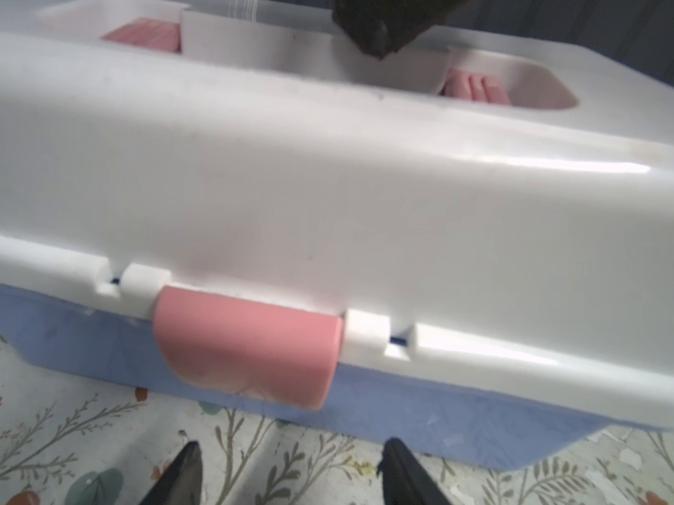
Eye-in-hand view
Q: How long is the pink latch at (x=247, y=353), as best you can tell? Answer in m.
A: roughly 0.046 m
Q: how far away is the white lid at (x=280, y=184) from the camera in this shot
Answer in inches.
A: roughly 2.7 in
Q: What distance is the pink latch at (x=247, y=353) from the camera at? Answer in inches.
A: roughly 3.1 in
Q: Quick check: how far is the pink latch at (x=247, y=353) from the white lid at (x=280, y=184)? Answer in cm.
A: roughly 3.8 cm
